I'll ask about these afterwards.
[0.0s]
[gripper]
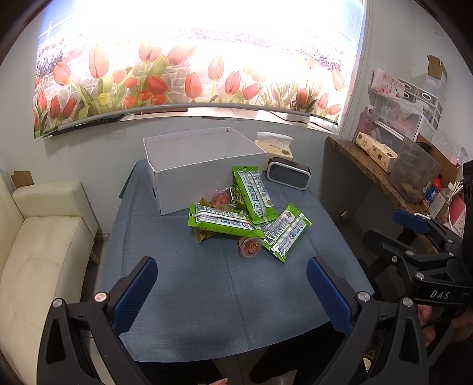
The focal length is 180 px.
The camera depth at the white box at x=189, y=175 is 14.9 in.
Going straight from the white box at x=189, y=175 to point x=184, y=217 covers 4.0 in.
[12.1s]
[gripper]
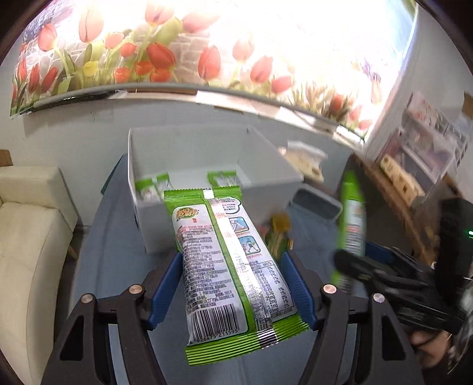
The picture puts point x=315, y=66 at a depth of 15.7 in.
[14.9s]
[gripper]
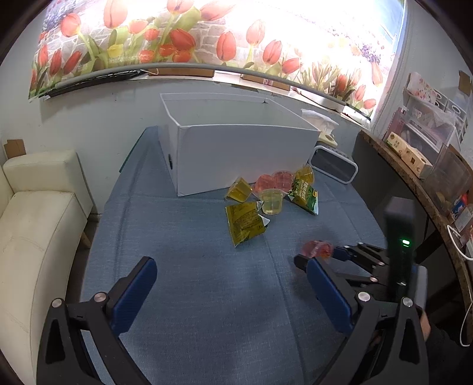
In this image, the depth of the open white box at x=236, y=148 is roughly 10.4 in.
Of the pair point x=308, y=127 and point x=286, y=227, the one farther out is point x=308, y=127.
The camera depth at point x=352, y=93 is 21.7 in.
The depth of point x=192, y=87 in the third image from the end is 21.1 in.
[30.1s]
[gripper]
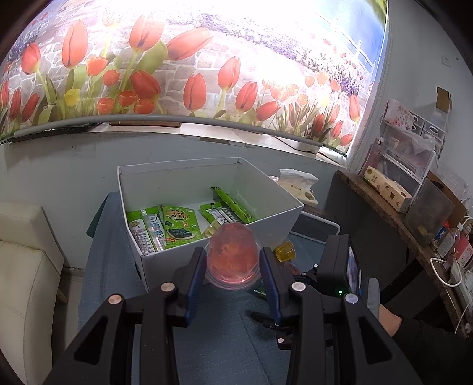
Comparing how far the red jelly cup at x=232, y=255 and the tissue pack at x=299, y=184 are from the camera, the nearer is the red jelly cup.
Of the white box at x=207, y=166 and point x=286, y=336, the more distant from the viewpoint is the white box at x=207, y=166.
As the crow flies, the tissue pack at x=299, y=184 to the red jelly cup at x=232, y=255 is 15.7 in.
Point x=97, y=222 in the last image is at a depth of 17.7 in.
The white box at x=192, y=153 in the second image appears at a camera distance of 15.9 in.
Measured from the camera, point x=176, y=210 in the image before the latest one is 10.4 in away.
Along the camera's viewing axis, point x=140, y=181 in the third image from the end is 13.8 in out.
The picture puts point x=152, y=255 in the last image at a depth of 6.3 in.
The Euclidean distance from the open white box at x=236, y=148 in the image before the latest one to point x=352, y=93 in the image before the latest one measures 27.8 in.
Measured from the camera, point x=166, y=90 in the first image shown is 20.2 in away.
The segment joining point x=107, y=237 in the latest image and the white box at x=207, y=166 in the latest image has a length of 10.2 in.
